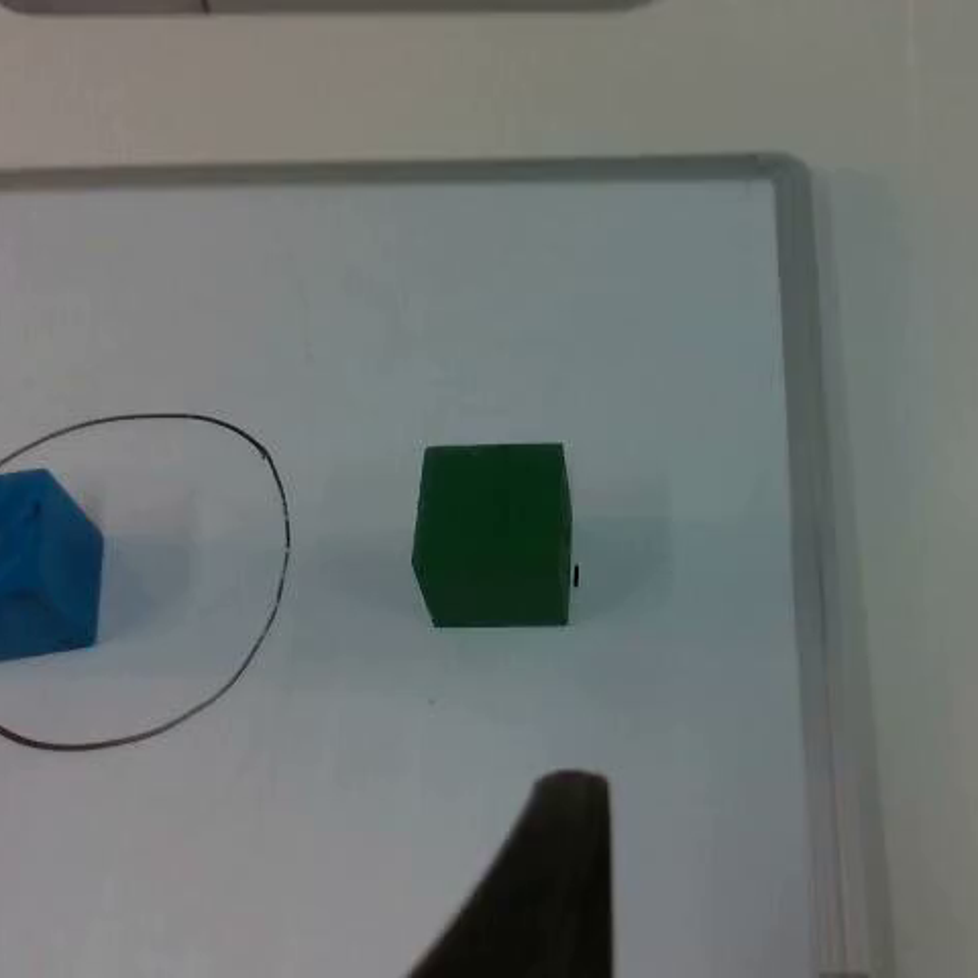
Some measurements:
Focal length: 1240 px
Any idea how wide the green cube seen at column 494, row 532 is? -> Around 5 centimetres across.
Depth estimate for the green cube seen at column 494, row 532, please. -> I'd estimate 41 centimetres.
